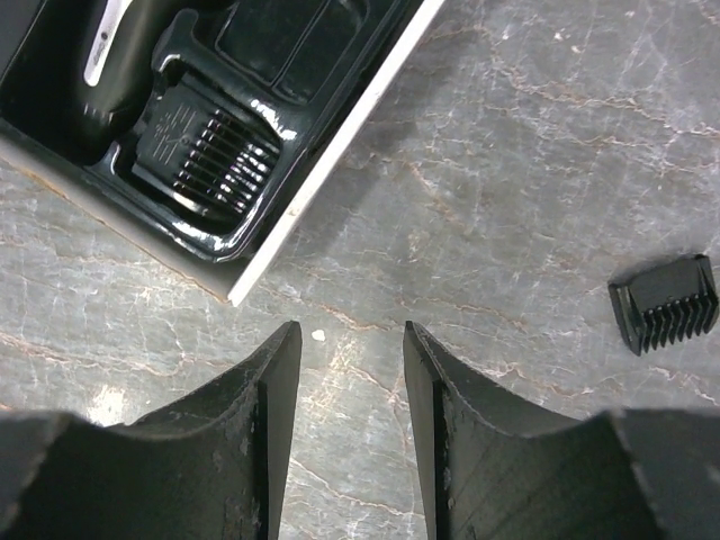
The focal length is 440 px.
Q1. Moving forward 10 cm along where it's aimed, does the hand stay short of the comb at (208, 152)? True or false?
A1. false

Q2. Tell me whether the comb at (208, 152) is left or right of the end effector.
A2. left

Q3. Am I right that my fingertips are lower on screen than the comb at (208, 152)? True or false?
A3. true

